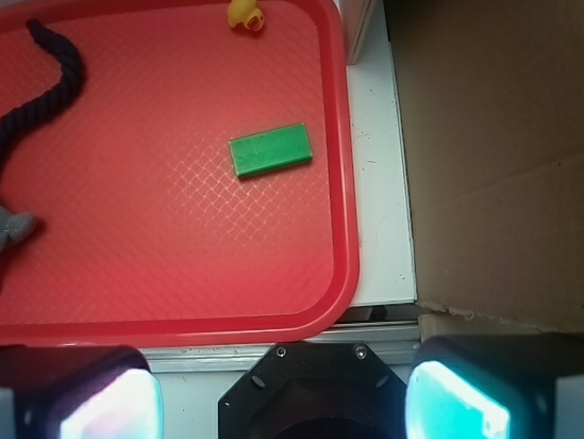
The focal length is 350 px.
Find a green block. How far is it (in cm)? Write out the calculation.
Location: (269, 150)
Edges: (231, 160), (309, 141)
Apparent span = sqrt((309 - 231)^2 + (160 - 141)^2) = 80 px
True span: about 6.4 cm
Depth = focal length * true span / apparent span = 350 * 6.4 / 80 = 28.0 cm
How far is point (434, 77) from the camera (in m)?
0.23
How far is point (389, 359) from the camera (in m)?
0.28
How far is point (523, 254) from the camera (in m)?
0.17
